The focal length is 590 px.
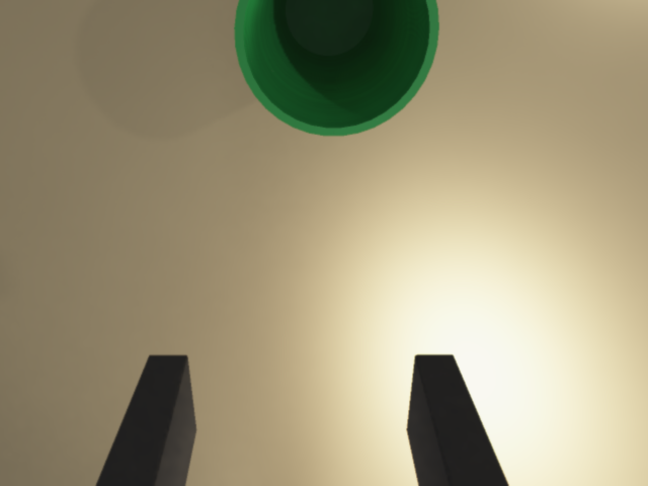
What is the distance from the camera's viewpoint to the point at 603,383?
37.9 cm

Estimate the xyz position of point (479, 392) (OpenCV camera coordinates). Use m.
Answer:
(0.099, 0.095, 0.382)

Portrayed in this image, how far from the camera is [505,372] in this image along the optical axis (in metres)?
0.375

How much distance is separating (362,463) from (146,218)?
0.225 metres

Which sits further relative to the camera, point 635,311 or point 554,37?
point 635,311

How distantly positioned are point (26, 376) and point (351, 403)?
0.695ft

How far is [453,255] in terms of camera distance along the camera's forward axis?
337 mm

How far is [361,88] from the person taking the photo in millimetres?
233

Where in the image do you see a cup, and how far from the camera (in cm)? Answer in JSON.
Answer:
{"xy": [335, 59], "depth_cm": 27.7}

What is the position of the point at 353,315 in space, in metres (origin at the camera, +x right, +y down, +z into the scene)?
(0.018, 0.043, 0.354)

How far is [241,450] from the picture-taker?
402 millimetres

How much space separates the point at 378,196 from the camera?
320 millimetres

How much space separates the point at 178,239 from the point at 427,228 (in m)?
0.140

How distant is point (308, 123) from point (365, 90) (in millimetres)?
36

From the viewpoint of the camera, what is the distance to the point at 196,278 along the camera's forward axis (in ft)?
1.120

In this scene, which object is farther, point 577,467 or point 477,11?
point 577,467

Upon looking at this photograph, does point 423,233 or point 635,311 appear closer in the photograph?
point 423,233

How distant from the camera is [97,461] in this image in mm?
406
